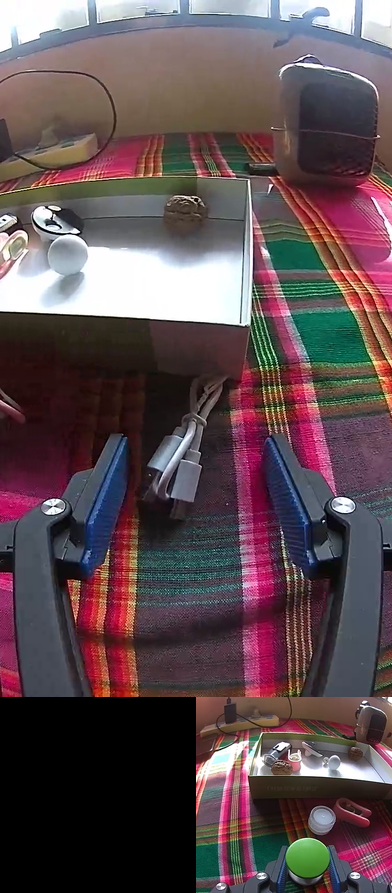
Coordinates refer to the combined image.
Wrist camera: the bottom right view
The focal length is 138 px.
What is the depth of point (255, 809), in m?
0.156
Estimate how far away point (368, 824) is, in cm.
15.2
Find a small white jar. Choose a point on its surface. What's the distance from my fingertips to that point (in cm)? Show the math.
Where the fingertips would meet: pixel (307, 850), depth ≈ 13.1 cm
Small white jar: pixel (322, 819), depth ≈ 13.9 cm
Ahead = object depth − fingertip depth = 13.9 − 13.1 = 0.8 cm
Right of the fingertips ≈ 1.5 cm
Down from the fingertips ≈ -3.0 cm
Straight-line distance = √(ahead² + right² + down²) = √(0.8² + 1.5² + (-3.0)²) = 3.4 cm
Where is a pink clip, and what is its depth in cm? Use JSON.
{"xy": [352, 813], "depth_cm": 15.1}
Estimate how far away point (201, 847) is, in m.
0.114
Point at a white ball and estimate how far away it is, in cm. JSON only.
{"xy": [334, 762], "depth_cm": 21.7}
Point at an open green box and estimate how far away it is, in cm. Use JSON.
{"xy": [325, 791], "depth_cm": 17.2}
